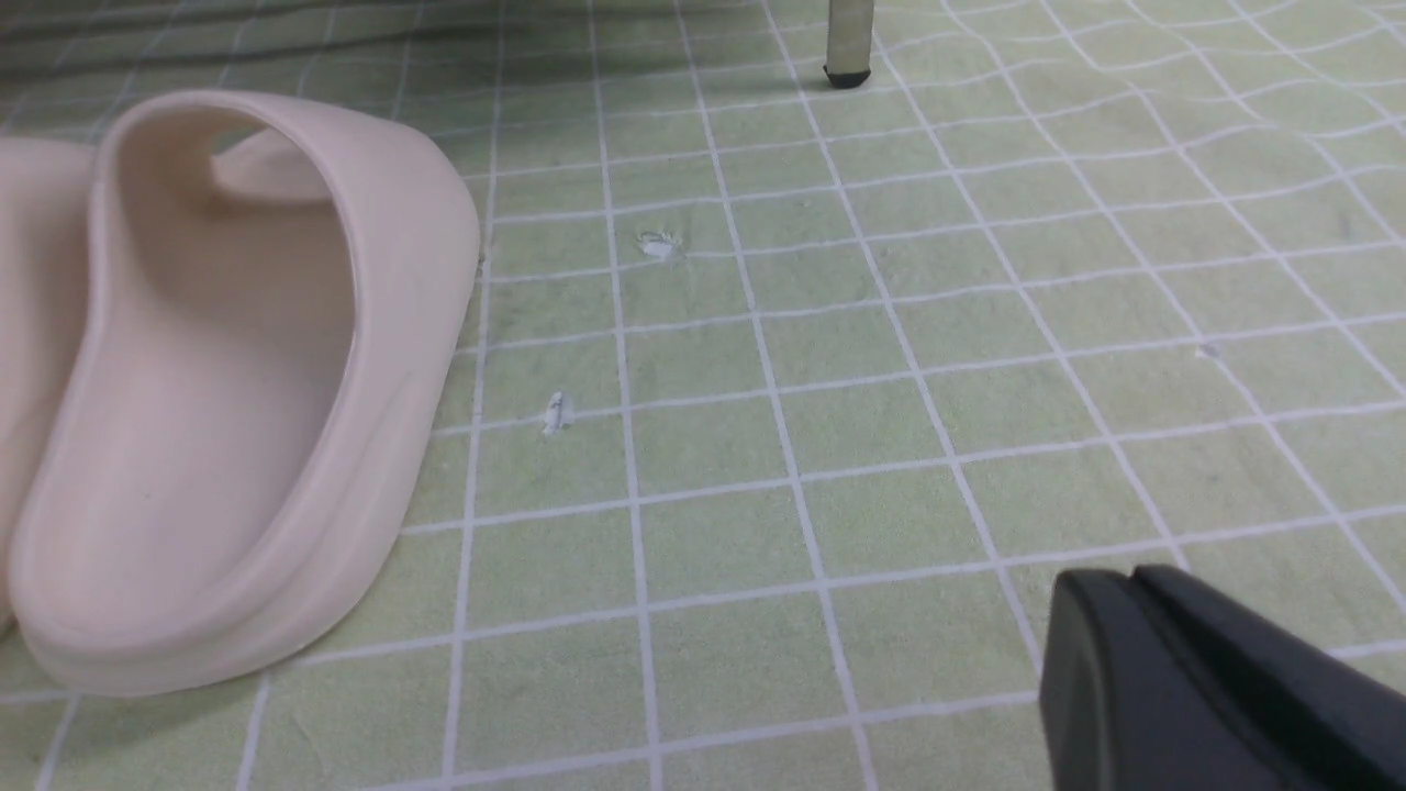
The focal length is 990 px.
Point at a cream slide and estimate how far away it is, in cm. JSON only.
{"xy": [232, 375], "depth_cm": 31.3}
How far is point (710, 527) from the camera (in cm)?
28.4
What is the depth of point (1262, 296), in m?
0.34
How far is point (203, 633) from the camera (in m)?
0.24
